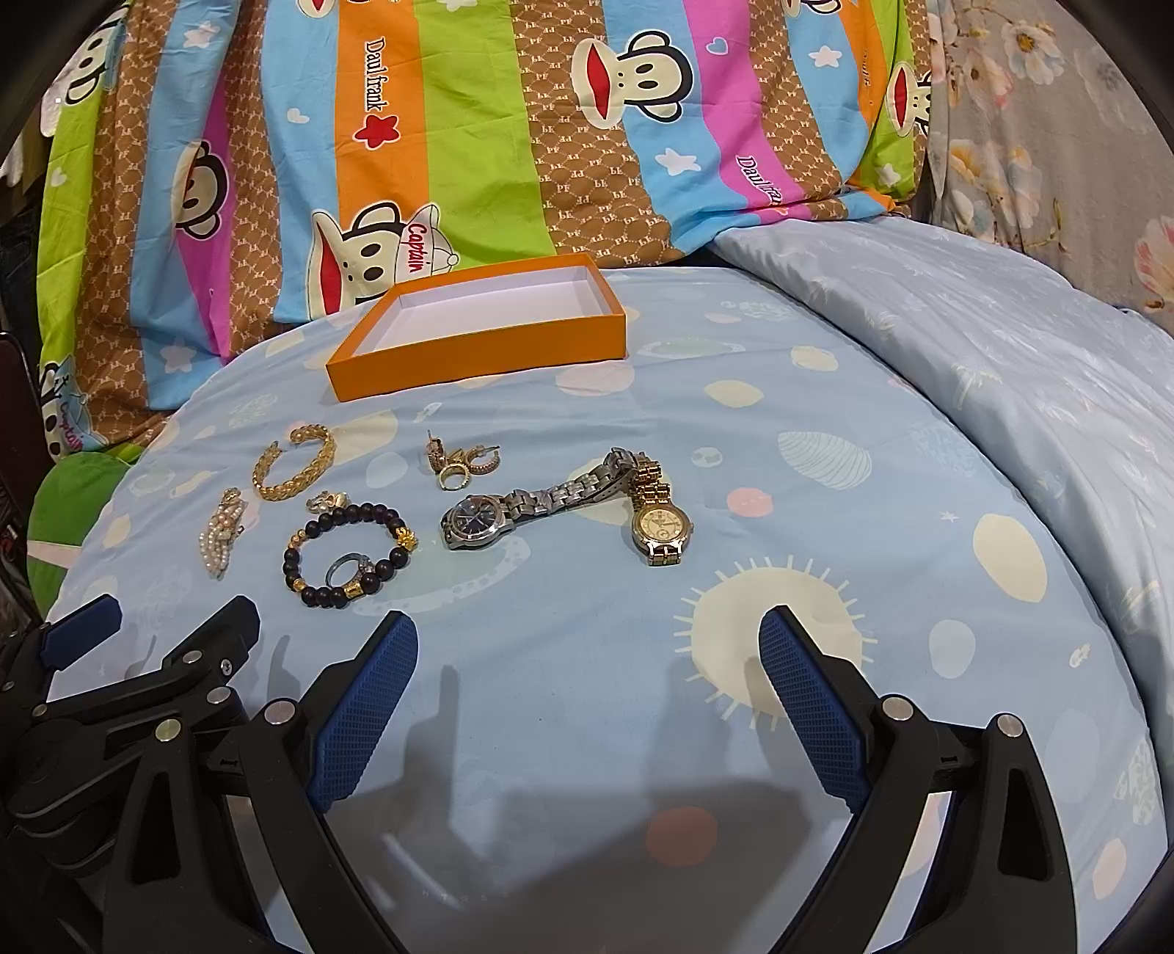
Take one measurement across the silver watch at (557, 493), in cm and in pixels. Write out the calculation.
Physical span ≈ 8.6 cm
Opposite edges: (442, 532), (633, 469)
Span in pixels = √((633 - 442)² + (532 - 469)²) = 201 px
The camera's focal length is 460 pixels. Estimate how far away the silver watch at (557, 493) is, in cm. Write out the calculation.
Distance from the camera = focal length · physical span / span in pixels = 460 · 8.6 / 201 = 19.7 cm
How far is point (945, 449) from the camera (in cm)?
20.5
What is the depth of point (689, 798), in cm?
10.6
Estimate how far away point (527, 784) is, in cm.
11.2
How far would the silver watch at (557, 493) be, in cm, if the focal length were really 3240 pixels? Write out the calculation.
Distance from the camera = focal length · physical span / span in pixels = 3240 · 8.6 / 201 = 138.6 cm
